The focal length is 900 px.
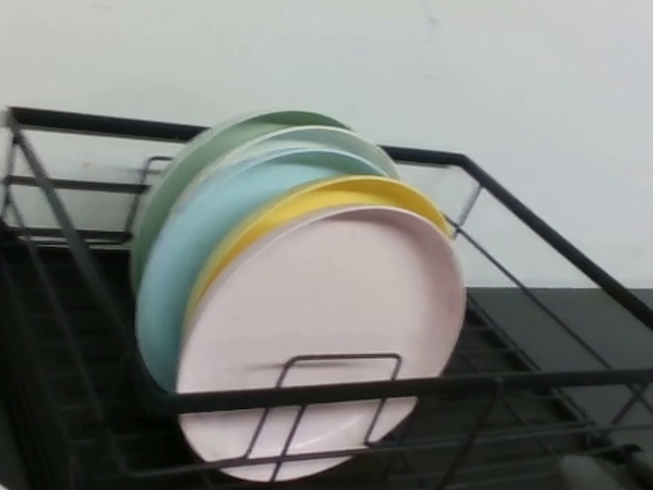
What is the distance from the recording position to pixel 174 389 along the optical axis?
0.535m

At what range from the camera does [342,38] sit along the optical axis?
2.449ft

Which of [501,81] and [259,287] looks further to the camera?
[501,81]

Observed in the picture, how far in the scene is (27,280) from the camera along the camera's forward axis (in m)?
0.672

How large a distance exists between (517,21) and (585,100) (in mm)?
142

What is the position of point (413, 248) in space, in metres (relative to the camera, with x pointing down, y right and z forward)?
(0.003, 0.055, 0.579)

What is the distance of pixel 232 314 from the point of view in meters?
0.534

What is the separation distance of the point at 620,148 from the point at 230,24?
0.488 meters

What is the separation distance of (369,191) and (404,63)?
0.913 feet

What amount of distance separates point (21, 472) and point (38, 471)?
0.012 m

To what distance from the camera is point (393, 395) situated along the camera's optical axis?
507 millimetres

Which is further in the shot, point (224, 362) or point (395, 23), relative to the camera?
point (395, 23)

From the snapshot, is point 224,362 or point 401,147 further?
point 401,147

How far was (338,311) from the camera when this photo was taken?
577 mm

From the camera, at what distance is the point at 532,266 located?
1030mm

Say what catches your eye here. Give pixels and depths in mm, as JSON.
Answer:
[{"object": "rack", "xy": [513, 378], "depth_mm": 536}]

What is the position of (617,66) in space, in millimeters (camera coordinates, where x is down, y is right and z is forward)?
(-173, 282, 917)

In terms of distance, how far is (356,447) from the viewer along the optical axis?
1.957ft
